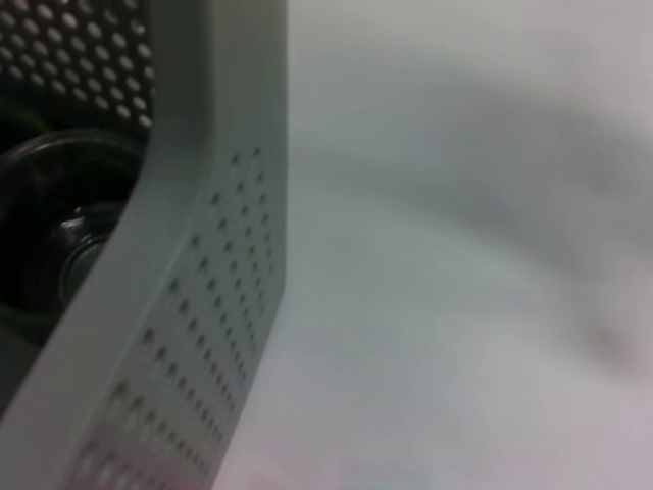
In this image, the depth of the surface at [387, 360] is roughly 24.4 cm.
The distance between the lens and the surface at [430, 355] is 24.5 cm.
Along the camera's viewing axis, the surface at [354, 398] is 23.7 cm out.
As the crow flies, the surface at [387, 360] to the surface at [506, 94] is 15.3 cm.
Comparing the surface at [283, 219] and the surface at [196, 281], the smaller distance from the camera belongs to the surface at [196, 281].
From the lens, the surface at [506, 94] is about 31.1 cm away.
